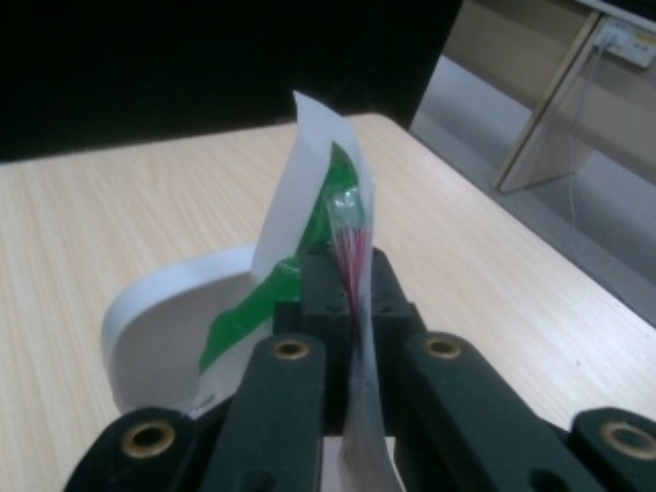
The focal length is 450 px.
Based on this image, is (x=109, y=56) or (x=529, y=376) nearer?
(x=529, y=376)

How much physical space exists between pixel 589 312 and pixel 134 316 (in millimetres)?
440

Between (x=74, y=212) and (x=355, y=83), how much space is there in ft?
3.420

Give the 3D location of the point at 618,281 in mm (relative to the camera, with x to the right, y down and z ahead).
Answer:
(987, 123, 1587)

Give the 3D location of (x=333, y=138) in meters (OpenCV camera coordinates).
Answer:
(0.001, -0.027, 0.113)

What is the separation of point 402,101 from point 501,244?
38.27 inches

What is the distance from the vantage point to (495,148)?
1.997m

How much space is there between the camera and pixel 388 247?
44.0 cm

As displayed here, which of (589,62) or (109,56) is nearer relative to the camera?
(109,56)

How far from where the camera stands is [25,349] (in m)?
0.280

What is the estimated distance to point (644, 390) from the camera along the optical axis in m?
0.383

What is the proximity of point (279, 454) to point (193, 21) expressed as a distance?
36.93 inches

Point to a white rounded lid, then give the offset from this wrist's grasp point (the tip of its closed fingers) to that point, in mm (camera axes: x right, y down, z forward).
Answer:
(160, 329), offset (-50, 18, 15)

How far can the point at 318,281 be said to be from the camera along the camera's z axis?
0.091 metres

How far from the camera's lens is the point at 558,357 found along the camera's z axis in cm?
38.6

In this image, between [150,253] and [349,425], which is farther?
[150,253]

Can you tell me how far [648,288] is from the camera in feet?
5.250

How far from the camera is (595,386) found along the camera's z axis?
1.226 feet
